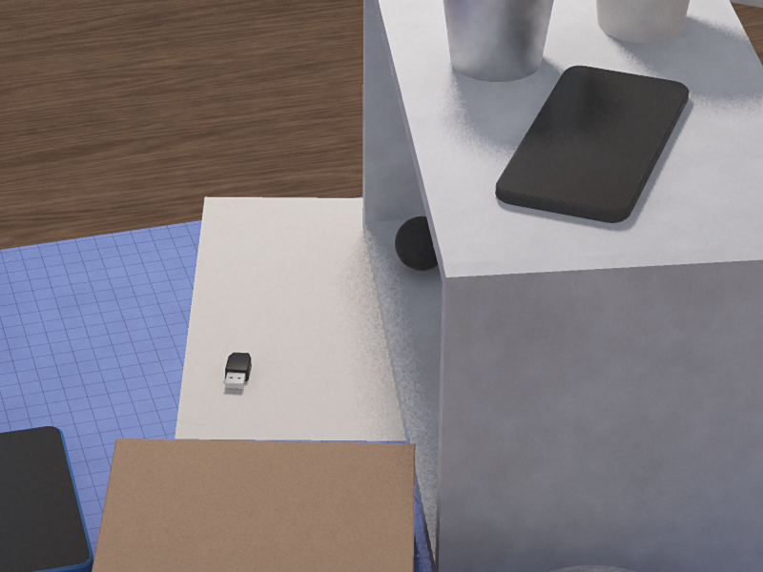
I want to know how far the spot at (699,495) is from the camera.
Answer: 1.38 m
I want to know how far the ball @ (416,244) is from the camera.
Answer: 1.65 m
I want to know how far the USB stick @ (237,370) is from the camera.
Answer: 1.58 m
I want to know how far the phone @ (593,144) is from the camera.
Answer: 1.39 m
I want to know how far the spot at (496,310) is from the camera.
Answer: 1.30 m
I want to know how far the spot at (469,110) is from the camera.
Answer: 1.43 m
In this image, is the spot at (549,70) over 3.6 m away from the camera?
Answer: no
